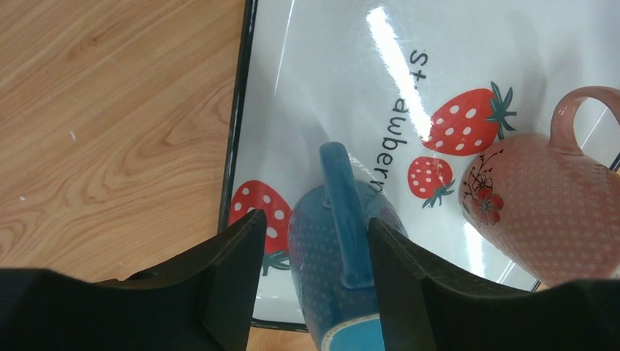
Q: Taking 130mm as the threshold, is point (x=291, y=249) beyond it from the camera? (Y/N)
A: Y
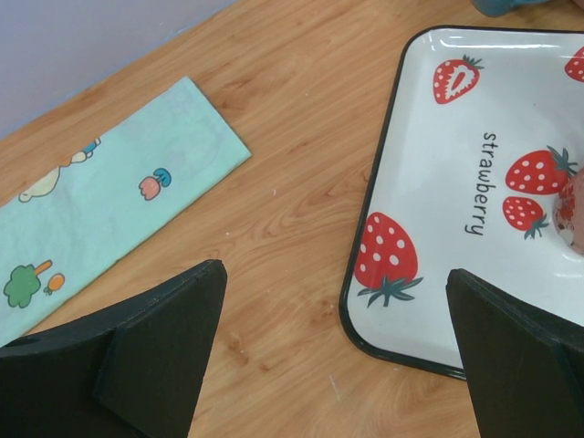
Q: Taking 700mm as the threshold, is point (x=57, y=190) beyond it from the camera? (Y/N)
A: N
